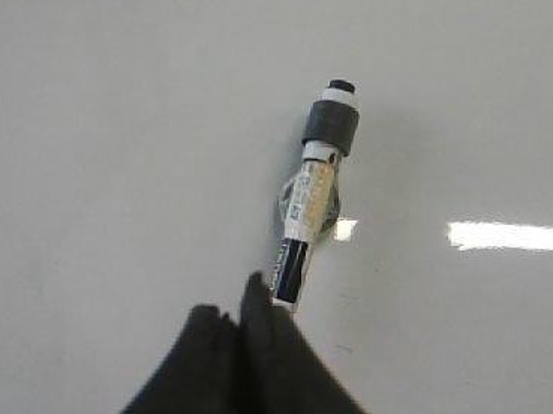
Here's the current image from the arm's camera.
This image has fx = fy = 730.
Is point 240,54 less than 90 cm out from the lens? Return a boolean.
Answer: true
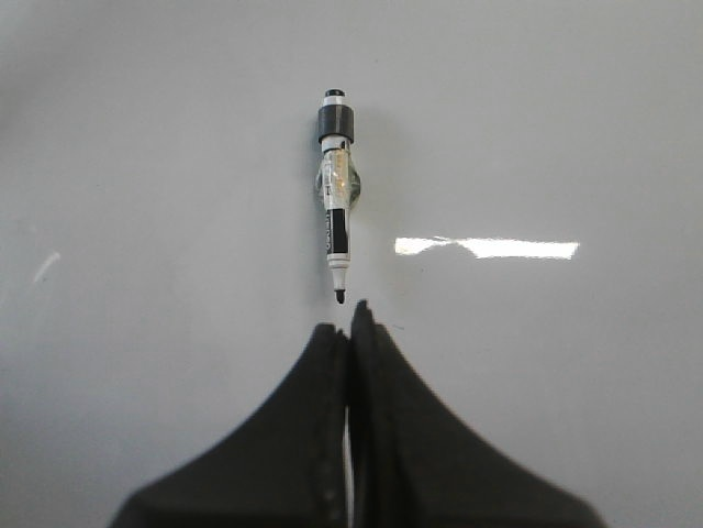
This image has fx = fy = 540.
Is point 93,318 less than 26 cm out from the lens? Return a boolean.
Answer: false
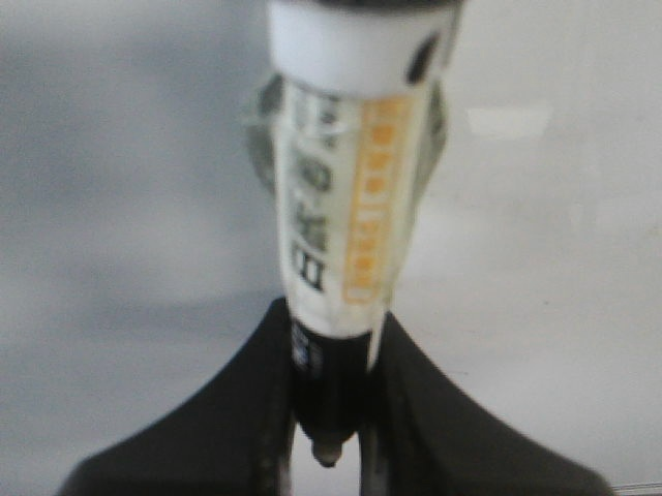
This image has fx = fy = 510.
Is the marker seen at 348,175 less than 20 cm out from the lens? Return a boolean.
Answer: true
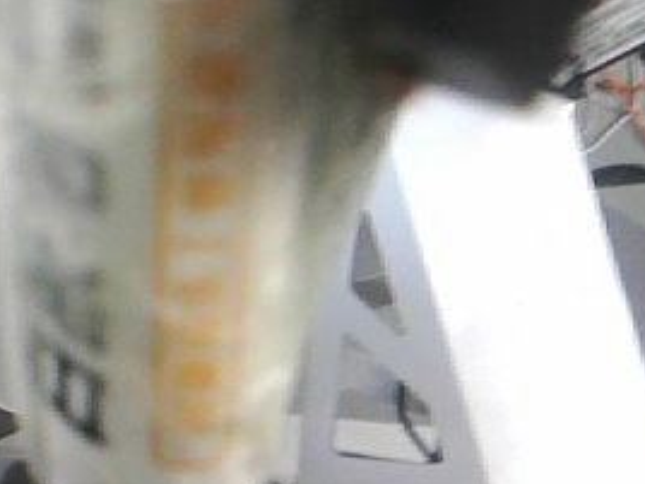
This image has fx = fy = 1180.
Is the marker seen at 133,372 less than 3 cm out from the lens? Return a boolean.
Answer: false
